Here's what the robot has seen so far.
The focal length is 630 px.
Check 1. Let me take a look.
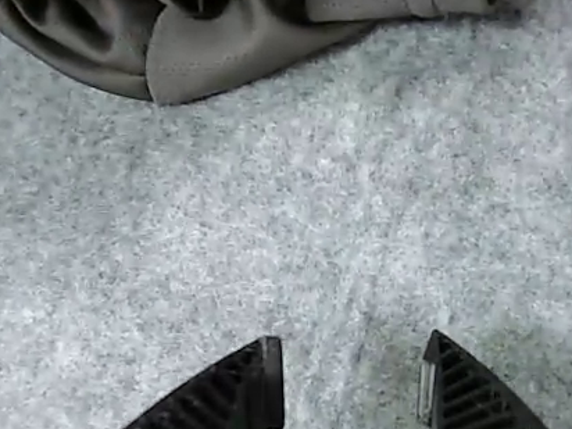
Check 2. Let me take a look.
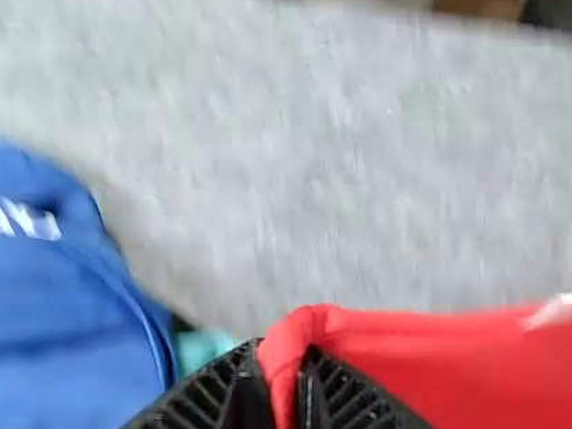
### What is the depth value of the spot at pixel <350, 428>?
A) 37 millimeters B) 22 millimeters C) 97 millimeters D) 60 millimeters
C

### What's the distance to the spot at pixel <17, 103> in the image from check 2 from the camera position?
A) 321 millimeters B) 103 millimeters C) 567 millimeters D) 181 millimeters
A

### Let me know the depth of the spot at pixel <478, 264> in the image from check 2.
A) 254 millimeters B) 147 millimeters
A

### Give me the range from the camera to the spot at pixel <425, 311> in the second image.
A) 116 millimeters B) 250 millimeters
B

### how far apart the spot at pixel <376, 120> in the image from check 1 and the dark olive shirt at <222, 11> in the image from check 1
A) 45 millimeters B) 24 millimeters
A

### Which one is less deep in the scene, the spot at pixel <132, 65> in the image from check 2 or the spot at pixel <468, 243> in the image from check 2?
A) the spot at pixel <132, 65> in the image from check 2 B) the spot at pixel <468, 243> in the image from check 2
B

